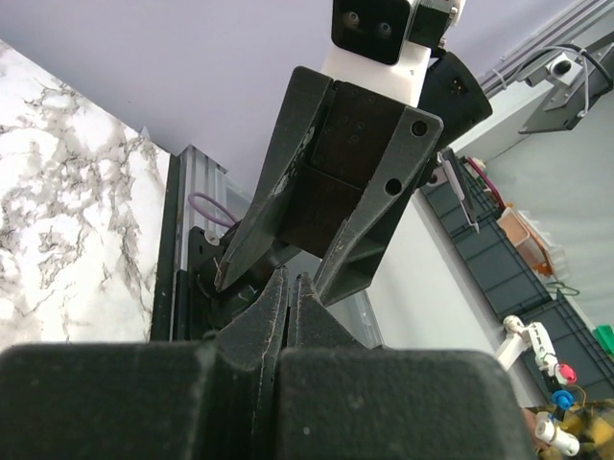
Point (593, 323) appears at a camera distance of 195.0cm.
Point (191, 203) appears at a camera distance of 60.9cm.
Point (195, 25) appears at a camera distance of 55.2cm.
Point (548, 218) appears at a camera distance of 228.8cm.
Point (298, 125) appears at a camera distance of 19.3cm.
Point (385, 296) appears at a camera distance of 258.1cm.
